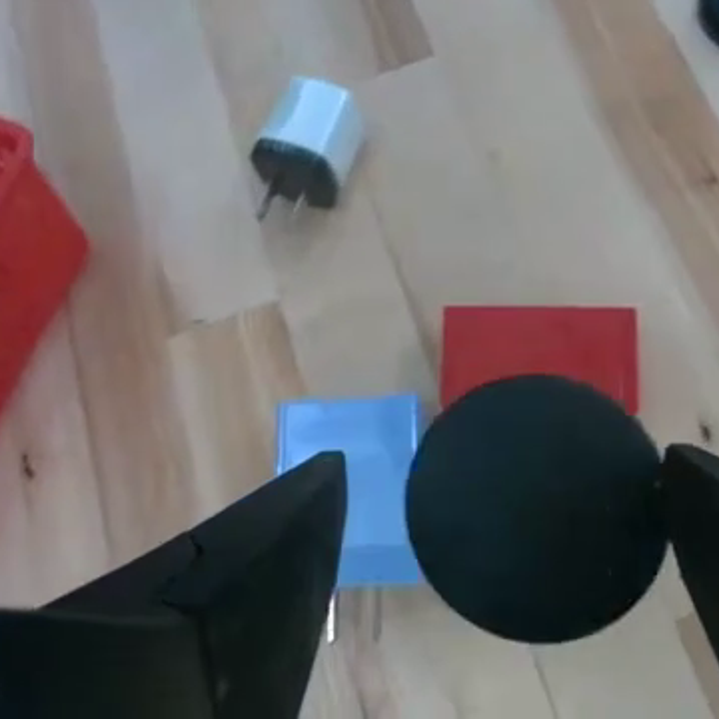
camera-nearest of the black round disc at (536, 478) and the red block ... The black round disc
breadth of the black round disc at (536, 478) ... 1.7 in
